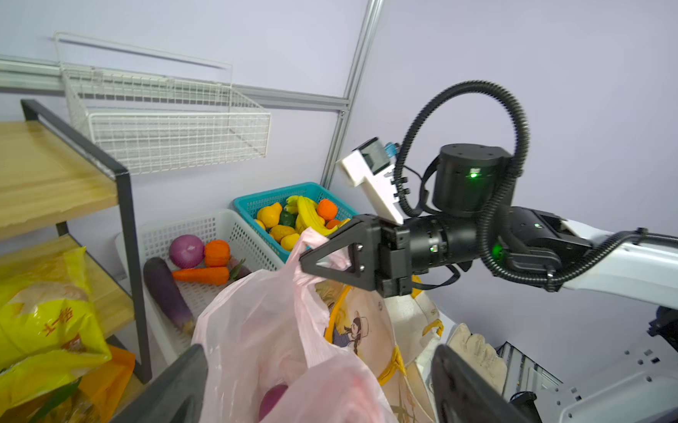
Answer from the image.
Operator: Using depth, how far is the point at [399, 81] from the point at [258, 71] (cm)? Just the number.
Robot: 41
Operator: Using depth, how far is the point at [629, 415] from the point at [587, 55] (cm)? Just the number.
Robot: 57
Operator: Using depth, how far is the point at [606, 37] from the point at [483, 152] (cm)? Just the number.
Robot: 51
